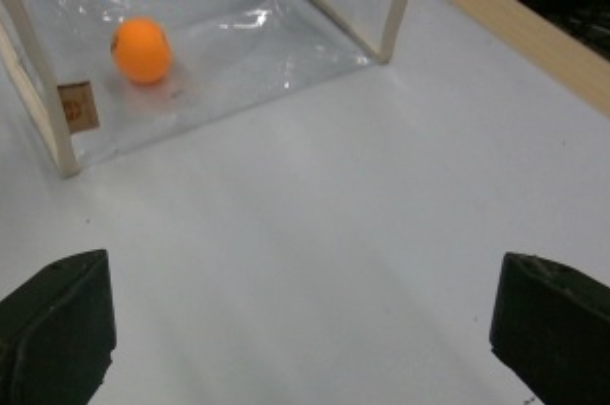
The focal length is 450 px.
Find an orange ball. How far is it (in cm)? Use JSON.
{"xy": [140, 46], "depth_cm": 29.8}
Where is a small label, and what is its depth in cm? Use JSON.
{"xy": [76, 97], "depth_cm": 23.2}
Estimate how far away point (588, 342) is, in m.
0.070
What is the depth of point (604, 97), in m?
0.364
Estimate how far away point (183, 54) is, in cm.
33.2
